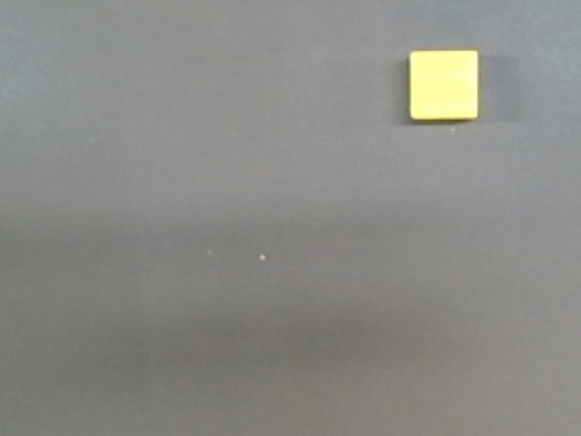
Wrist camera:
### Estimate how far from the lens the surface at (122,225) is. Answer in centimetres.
66.2 centimetres

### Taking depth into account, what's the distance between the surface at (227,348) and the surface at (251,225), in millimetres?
107 millimetres

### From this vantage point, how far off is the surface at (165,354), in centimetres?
66.9 centimetres

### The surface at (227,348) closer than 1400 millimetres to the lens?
Yes

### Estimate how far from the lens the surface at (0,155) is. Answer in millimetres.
677 millimetres

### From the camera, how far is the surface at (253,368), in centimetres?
65.3 centimetres

